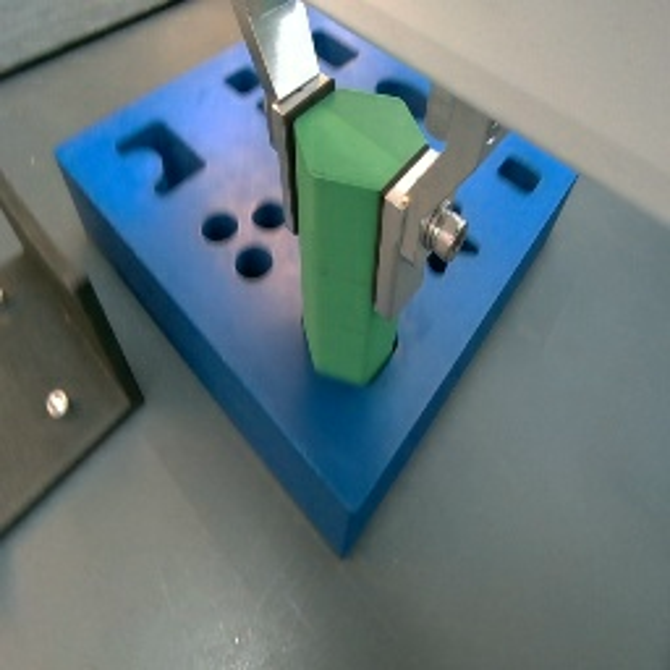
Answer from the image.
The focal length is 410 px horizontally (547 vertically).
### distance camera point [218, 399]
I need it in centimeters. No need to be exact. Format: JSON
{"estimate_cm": 21}

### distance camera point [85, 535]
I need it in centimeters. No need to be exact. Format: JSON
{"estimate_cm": 19}

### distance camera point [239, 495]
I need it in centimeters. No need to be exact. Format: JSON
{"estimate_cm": 20}

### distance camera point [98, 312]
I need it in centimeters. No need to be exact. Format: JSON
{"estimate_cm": 17}

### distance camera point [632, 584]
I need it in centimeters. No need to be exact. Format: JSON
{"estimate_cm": 19}

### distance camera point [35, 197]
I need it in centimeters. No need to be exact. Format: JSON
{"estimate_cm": 28}

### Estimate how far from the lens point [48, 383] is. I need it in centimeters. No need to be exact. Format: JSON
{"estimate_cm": 21}

